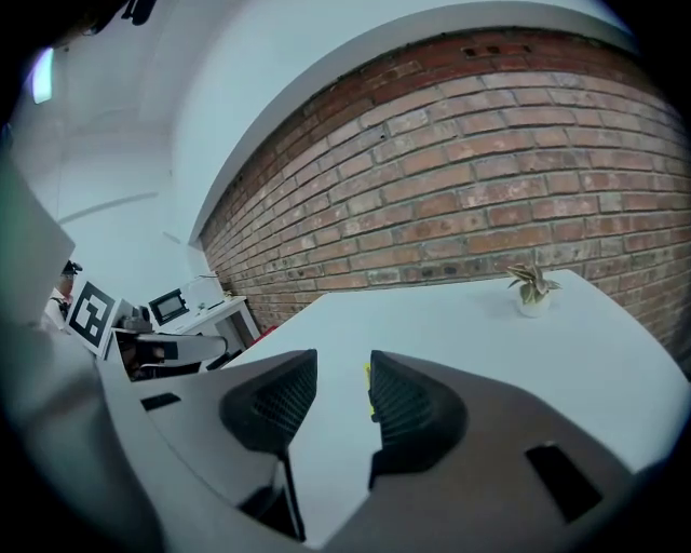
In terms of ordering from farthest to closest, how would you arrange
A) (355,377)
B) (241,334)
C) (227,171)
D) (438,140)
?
(241,334), (227,171), (438,140), (355,377)

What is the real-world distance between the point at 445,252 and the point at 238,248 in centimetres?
112.0

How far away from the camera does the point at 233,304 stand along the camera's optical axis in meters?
0.994

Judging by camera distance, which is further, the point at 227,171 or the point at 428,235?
the point at 227,171

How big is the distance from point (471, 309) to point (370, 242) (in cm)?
32.0

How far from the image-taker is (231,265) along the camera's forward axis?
1074 millimetres

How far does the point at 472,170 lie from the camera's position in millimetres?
289

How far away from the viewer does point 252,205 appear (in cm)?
72.4

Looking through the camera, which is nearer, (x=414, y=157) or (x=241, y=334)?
(x=414, y=157)

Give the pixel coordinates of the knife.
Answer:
(367, 372)

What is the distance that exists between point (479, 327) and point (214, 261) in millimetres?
1858

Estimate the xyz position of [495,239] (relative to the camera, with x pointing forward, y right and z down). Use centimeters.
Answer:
(31.3, 35.8, -8.5)

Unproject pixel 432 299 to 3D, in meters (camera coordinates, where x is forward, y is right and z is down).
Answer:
(0.363, 0.203, 0.062)

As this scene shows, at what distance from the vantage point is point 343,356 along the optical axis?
0.275m

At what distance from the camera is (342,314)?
43.3cm

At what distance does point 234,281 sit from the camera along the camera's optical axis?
3.733 ft

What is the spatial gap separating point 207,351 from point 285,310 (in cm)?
74.6

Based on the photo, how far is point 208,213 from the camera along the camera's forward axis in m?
0.923
